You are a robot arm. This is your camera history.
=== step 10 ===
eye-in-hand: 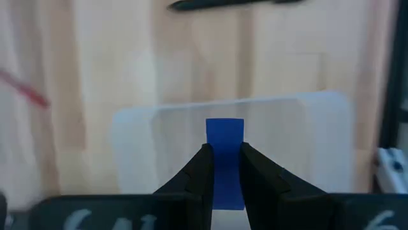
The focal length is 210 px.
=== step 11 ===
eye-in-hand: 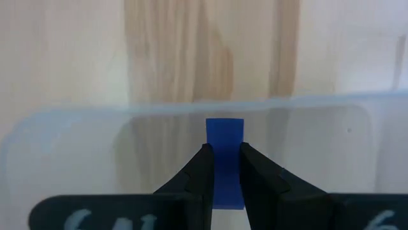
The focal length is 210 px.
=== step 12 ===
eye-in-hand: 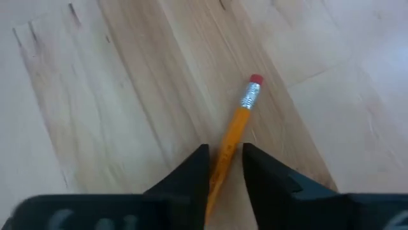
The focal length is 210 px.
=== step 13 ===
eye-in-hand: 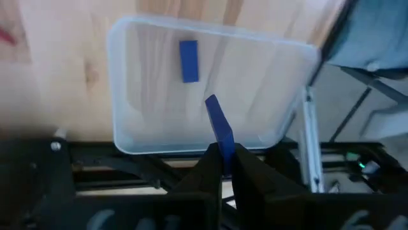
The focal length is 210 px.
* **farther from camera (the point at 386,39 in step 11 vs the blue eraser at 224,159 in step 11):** The point at 386,39 in step 11
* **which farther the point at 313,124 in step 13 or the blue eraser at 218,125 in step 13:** The point at 313,124 in step 13
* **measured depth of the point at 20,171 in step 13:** 22.0 centimetres
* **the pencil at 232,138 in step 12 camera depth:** 9.5 centimetres
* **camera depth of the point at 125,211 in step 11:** 3.5 centimetres
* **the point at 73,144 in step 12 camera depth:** 9.9 centimetres
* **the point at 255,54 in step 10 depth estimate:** 19.4 centimetres
